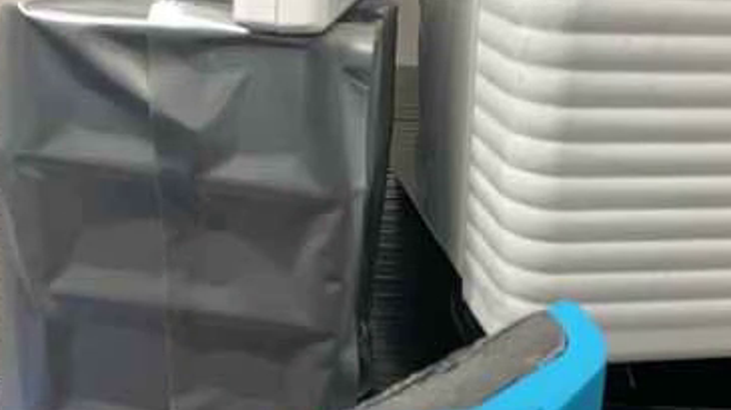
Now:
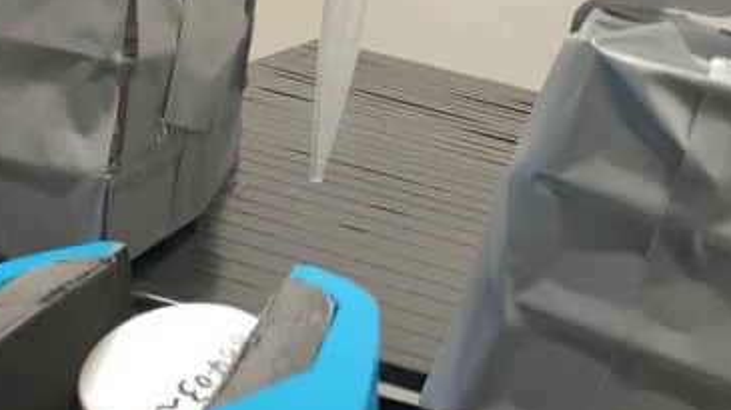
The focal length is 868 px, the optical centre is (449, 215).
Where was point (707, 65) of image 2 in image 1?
[151, 9]
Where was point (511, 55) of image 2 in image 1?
hidden
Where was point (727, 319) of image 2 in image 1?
[258, 261]
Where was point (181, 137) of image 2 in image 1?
out of view
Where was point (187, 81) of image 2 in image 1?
out of view
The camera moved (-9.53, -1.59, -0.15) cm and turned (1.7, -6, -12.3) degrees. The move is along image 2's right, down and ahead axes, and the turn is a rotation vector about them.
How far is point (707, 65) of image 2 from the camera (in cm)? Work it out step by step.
In image 1: (151, 9)
Lens distortion: small
Without the rotation = (151, 9) rotated by (-1.7, 6, 12.3) degrees = (296, -6)
Disparity in x = 296 - 707 = -411 px
Pixels from centre = 296 - 449 = -153 px
Depth = (focal length * move right - pixels from centre * move ahead) / disparity = (868 * (-9.53) - (-153) * (-0.15)) / (-411) = (-8272.04 - 22.95) / (-411) = -8294.99 / (-411) = 20.2 cm
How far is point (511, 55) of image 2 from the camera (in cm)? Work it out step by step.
In image 1: hidden, so can't triangulate
Depth: about 74.1 cm
